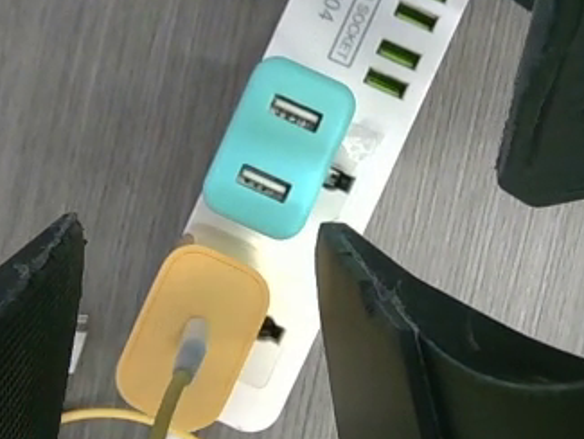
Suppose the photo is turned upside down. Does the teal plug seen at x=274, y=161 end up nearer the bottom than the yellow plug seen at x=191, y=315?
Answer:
Yes.
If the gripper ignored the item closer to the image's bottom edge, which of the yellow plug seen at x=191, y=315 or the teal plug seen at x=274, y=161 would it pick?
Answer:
The teal plug.
